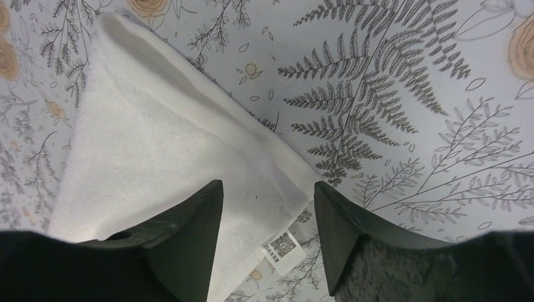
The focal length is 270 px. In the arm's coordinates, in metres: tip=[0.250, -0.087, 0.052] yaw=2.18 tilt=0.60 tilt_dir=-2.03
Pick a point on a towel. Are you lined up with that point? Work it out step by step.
Towel: pixel (167, 138)
Going straight down, the gripper lands at: (290, 154)
Error right in the picture ~ -0.099 m
Error up in the picture ~ 0.005 m
Picture right, in the arm's axes = (cos(yaw), sin(yaw)) = (cos(2.18), sin(2.18)) = (-0.572, 0.820)
Picture up, in the arm's axes = (-sin(yaw), cos(yaw)) = (-0.820, -0.572)
Move = error right * picture right + error up * picture up = -0.099 * (-0.572, 0.820) + 0.005 * (-0.820, -0.572) = (0.053, -0.084) m
Target = tip + move = (0.250, -0.087) + (0.053, -0.084) = (0.303, -0.171) m
Length of the move = sqrt(0.053**2 + (-0.084)**2) = 0.099 m
Lined up (within 0.02 m)? 0.099 >= 0.02, so no
